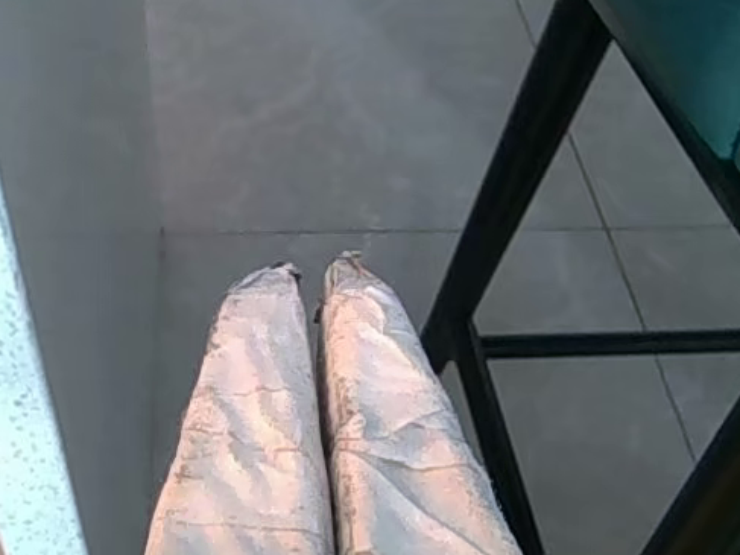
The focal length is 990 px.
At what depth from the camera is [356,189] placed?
119.7 centimetres

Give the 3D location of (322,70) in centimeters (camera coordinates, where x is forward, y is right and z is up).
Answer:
(135.5, -6.9, 27.7)

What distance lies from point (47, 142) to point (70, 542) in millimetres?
192

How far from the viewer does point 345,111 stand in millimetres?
1300

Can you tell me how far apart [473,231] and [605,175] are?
1.826 feet

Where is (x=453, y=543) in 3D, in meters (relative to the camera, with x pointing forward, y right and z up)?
(0.089, 0.007, -0.024)

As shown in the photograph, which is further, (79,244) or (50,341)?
(79,244)

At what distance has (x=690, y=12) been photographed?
38.9cm

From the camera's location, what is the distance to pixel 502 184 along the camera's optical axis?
27.44 inches

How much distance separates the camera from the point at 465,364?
804 millimetres

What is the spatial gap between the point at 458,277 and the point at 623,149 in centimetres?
58.3

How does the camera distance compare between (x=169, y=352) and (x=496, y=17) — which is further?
(x=496, y=17)

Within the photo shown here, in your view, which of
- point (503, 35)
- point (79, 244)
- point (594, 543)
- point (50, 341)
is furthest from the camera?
point (503, 35)

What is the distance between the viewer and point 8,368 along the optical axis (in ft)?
1.123

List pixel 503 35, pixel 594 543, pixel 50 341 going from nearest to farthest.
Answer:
pixel 50 341, pixel 594 543, pixel 503 35

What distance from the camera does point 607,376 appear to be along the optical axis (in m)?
1.032

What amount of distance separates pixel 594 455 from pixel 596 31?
487 mm

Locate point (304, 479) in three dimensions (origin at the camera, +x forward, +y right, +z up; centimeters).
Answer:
(9.5, -0.7, -2.0)

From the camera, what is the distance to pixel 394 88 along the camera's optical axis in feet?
4.395

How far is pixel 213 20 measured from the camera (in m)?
1.424

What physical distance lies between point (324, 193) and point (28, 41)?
33.50 inches

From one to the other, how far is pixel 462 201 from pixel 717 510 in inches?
29.80
